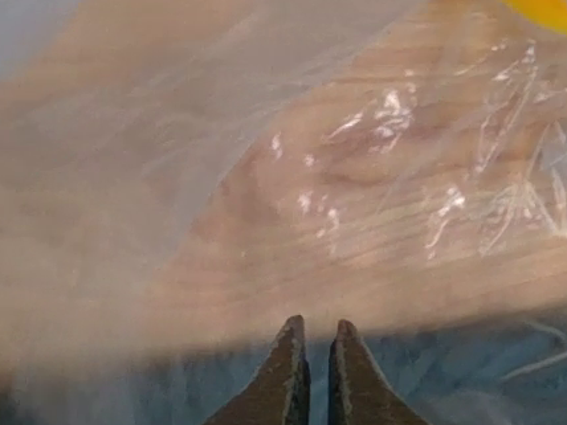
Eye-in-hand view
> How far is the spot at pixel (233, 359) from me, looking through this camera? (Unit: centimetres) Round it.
22 cm
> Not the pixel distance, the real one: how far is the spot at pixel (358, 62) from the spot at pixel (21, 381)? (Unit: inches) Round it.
4 in
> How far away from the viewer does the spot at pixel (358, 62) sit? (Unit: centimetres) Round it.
22 cm
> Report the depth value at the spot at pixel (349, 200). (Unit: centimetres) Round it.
23 cm
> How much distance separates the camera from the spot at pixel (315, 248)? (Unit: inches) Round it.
9 in
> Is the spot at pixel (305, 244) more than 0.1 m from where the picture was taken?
yes
